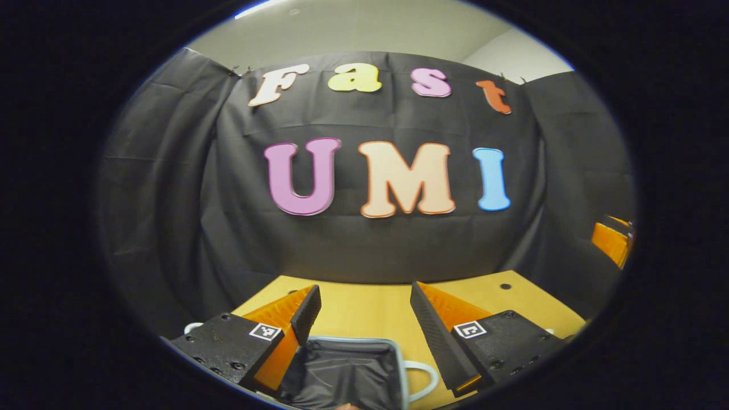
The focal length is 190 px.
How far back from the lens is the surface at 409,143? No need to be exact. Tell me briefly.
Estimated at 593 mm.
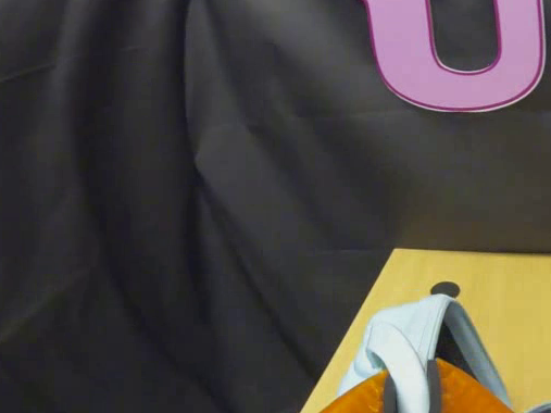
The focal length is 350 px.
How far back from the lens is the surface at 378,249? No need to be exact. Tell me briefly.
Estimated at 709 mm.
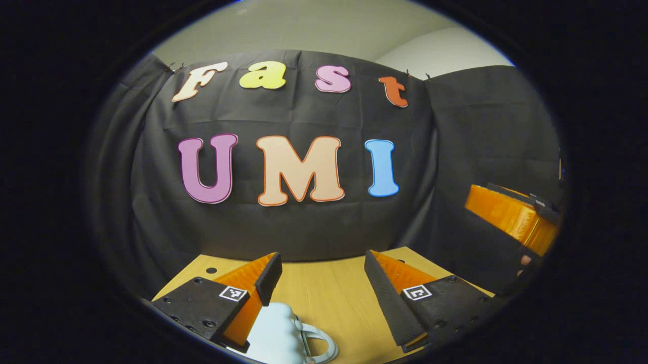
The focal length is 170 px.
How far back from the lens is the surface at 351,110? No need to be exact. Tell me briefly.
Estimated at 640 mm.
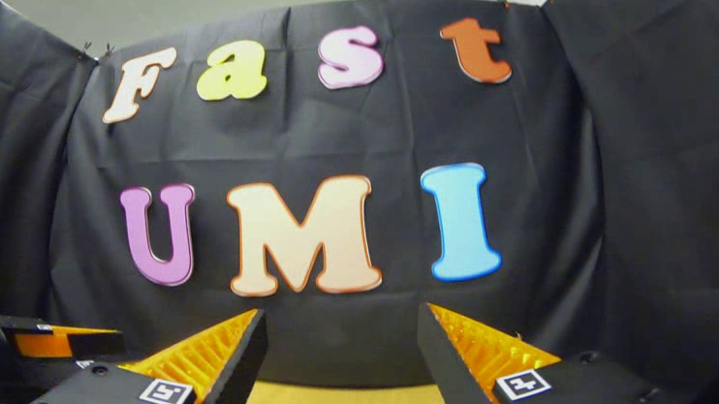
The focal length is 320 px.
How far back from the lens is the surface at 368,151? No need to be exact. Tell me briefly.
Estimated at 798 mm.
